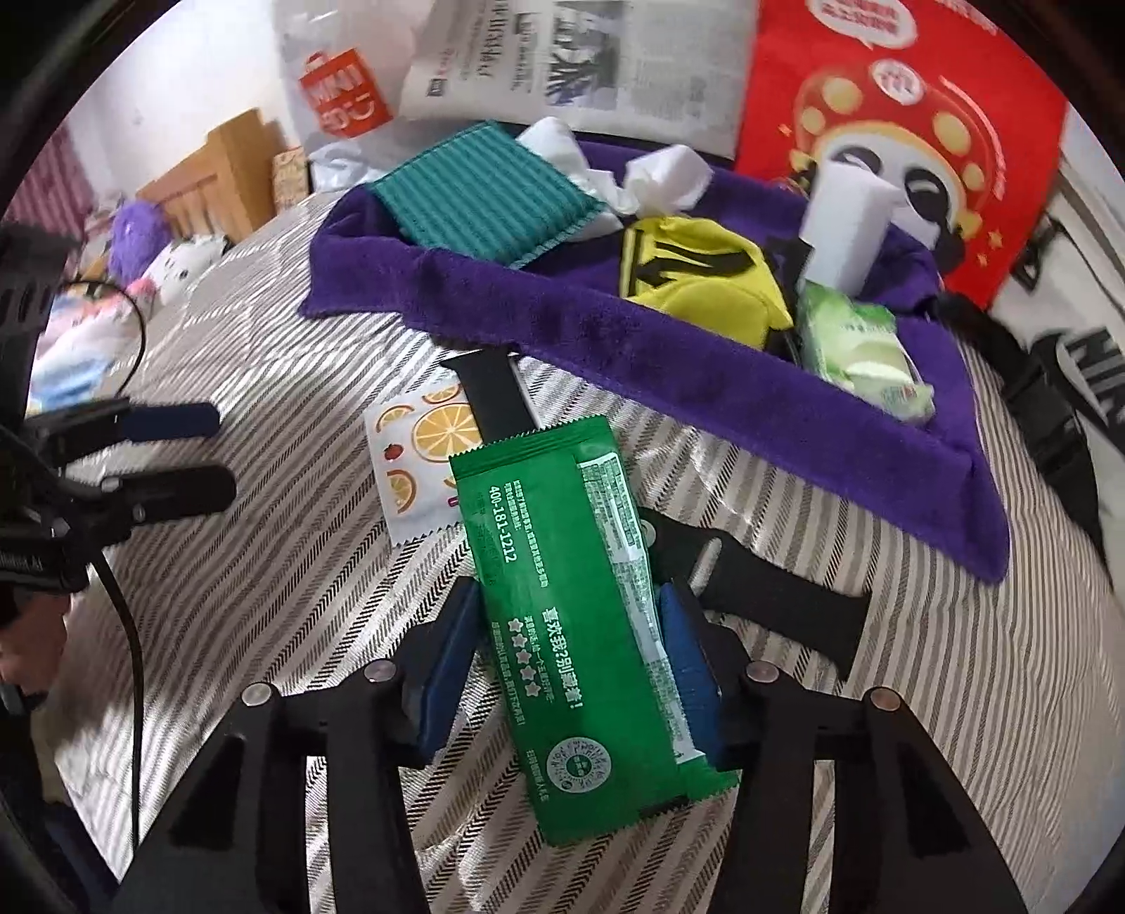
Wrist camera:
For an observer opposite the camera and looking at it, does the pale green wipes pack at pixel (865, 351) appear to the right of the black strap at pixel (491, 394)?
no
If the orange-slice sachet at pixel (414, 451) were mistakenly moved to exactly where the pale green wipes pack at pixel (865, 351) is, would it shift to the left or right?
right
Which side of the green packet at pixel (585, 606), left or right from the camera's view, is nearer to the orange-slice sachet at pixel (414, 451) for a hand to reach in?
left
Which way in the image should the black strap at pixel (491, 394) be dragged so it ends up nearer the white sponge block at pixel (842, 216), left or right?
right
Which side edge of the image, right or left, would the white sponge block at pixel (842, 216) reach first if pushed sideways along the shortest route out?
right
